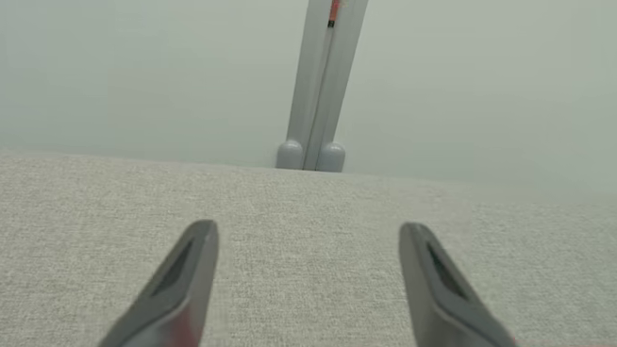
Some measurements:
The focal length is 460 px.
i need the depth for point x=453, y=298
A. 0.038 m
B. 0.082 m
B
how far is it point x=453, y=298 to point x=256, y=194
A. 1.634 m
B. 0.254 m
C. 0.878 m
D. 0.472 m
B
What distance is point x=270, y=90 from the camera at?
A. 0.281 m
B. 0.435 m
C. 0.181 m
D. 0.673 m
D
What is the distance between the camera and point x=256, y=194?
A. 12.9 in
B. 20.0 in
A
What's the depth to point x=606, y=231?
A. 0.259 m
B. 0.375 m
B
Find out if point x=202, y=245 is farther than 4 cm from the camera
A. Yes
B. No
A
